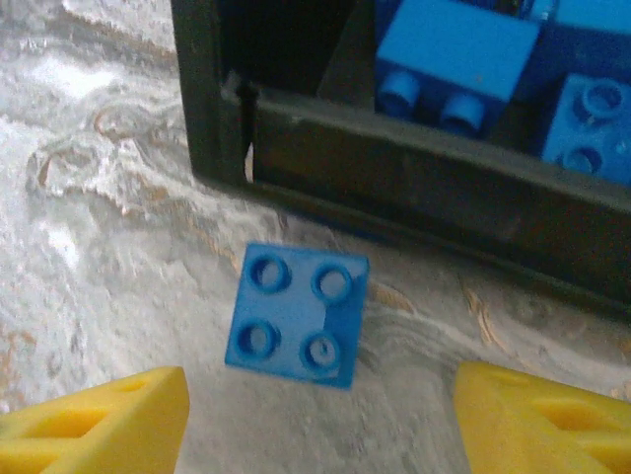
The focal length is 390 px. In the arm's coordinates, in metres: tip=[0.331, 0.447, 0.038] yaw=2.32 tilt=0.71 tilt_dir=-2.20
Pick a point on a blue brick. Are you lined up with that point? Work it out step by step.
Blue brick: at (588, 140)
Where the gripper would land if lowered vertically: (321, 383)
Offset right in the picture ≈ 0.066 m
Offset up in the picture ≈ 0.053 m
Picture right, in the arm's axes = (cos(yaw), sin(yaw)) = (cos(2.32), sin(2.32)) = (-0.681, 0.732)
Picture up, in the arm's axes = (-sin(yaw), cos(yaw)) = (-0.732, -0.681)
Move = offset right * picture right + offset up * picture up = 0.066 * (-0.681, 0.732) + 0.053 * (-0.732, -0.681) = (-0.084, 0.012) m
New position = tip + move = (0.331, 0.447) + (-0.084, 0.012) = (0.247, 0.459) m
Length of the move = sqrt((-0.084)^2 + 0.012^2) = 0.085 m
Lined up (within 0.02 m)? 0.085 >= 0.02, so no
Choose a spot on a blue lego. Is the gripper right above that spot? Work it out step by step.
Blue lego: at (297, 320)
Where the gripper would land if lowered vertically: (321, 383)
Offset right in the picture ≈ -0.004 m
Offset up in the picture ≈ 0.015 m
Picture right, in the arm's axes = (cos(yaw), sin(yaw)) = (cos(2.32), sin(2.32)) = (-0.681, 0.732)
Picture up, in the arm's axes = (-sin(yaw), cos(yaw)) = (-0.732, -0.681)
Move = offset right * picture right + offset up * picture up = -0.004 * (-0.681, 0.732) + 0.015 * (-0.732, -0.681) = (-0.008, -0.013) m
New position = tip + move = (0.331, 0.447) + (-0.008, -0.013) = (0.323, 0.434) m
Length of the move = sqrt((-0.008)^2 + (-0.013)^2) = 0.015 m
Lined up (within 0.02 m)? 0.015 < 0.02, so yes
